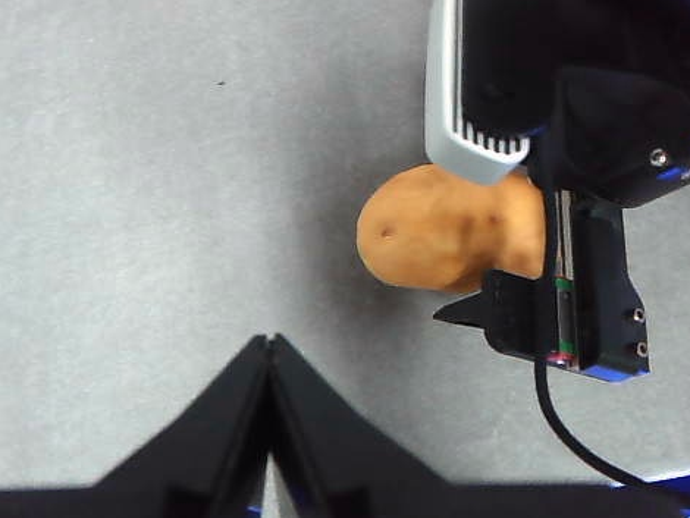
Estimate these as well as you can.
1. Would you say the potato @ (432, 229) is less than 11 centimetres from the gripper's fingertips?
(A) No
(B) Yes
A
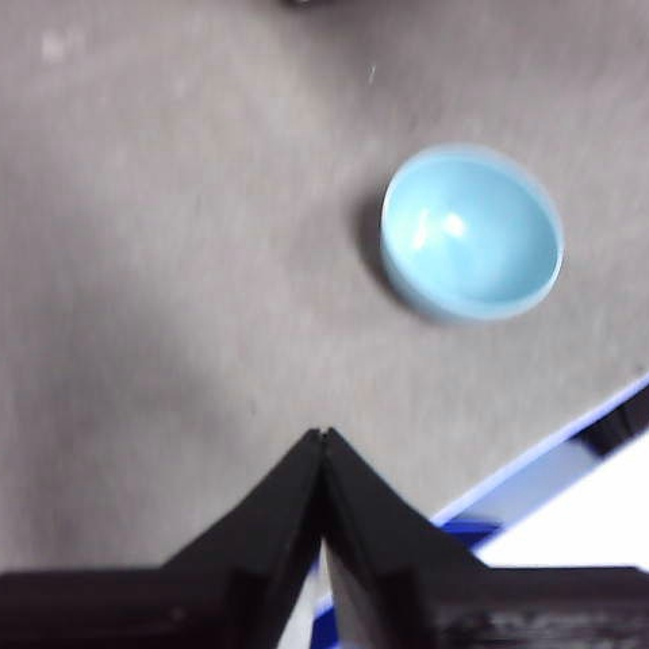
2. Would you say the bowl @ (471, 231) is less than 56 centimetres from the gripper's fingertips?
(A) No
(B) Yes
B
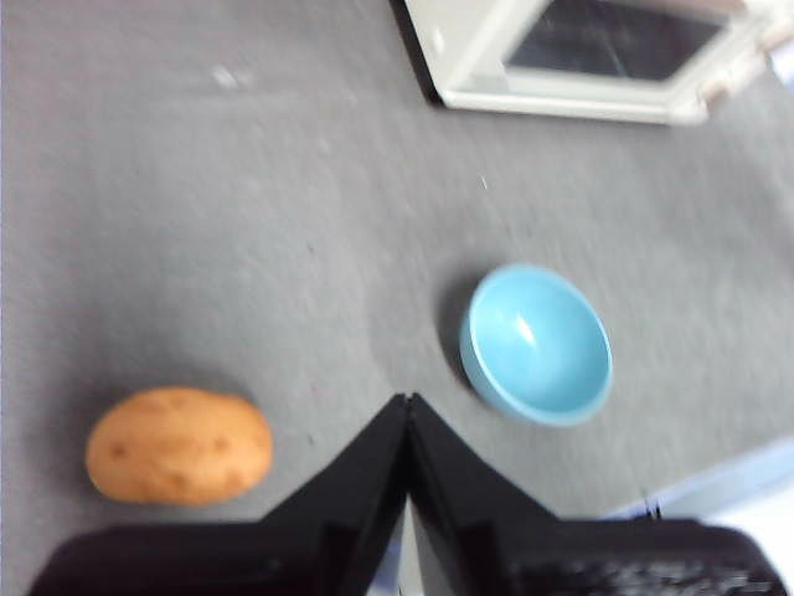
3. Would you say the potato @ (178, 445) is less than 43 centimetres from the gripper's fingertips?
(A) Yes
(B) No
A
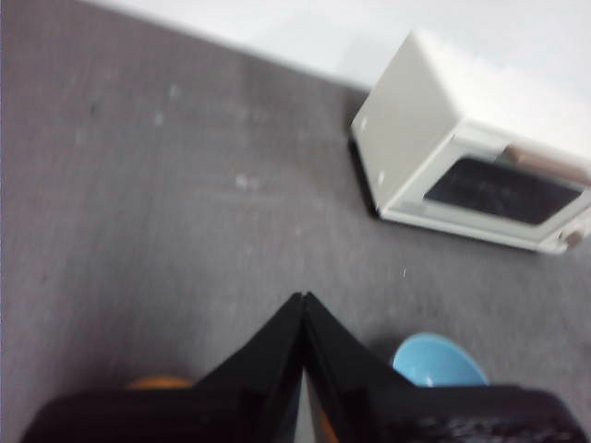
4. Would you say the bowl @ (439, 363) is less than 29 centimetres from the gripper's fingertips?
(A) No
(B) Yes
A
